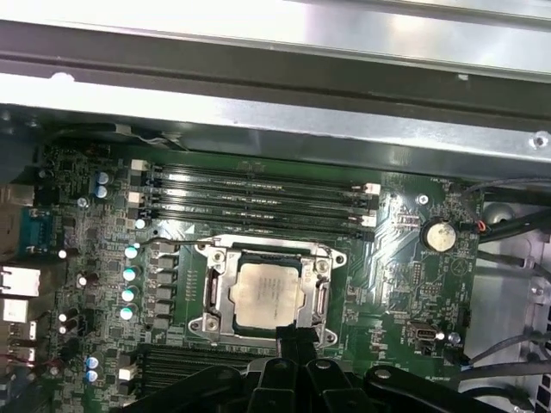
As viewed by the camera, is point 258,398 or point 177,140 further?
point 177,140

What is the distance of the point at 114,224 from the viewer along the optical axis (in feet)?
0.763

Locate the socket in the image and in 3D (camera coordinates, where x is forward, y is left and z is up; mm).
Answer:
(267, 293), at (229, 5, -56)

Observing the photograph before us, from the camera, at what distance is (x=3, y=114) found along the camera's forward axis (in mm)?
156

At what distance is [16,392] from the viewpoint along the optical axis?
22.3 centimetres

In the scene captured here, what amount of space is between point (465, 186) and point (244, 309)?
172 mm

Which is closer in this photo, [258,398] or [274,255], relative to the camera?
[258,398]

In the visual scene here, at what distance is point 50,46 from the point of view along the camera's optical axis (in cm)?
7.9

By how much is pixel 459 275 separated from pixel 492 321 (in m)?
0.055

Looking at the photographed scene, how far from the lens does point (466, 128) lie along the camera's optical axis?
8.3 centimetres

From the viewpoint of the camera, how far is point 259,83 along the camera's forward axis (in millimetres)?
81

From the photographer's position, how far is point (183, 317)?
9.31 inches

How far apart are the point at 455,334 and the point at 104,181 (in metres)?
0.264

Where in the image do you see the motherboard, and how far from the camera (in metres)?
(396, 276), 0.239 metres

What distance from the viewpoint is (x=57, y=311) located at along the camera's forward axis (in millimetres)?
234

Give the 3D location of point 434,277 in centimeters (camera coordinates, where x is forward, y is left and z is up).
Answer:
(23.9, -11.2, -4.7)

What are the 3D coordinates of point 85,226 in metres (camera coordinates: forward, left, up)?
(0.232, 0.130, -0.011)

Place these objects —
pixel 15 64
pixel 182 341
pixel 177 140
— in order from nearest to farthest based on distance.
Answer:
1. pixel 15 64
2. pixel 177 140
3. pixel 182 341

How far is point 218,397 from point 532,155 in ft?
0.358
